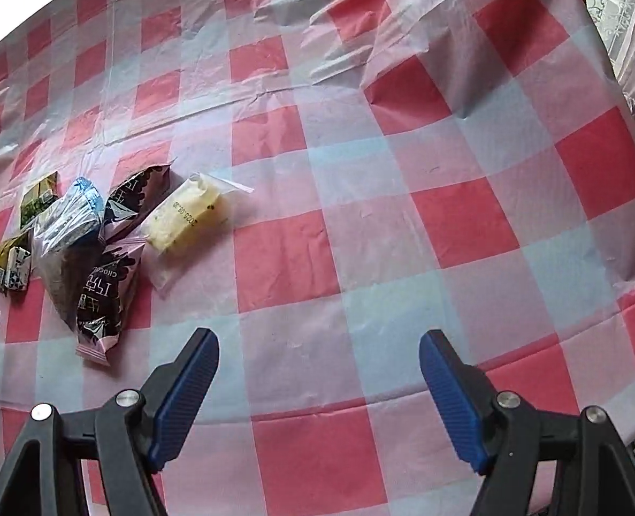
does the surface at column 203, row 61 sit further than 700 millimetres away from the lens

no

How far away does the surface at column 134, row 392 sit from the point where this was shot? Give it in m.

0.07 metres

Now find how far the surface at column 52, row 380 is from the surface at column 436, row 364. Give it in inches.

9 inches

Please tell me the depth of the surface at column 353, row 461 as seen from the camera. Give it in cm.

13 centimetres

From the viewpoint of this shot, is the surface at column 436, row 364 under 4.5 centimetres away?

no

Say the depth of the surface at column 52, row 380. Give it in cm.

16 centimetres

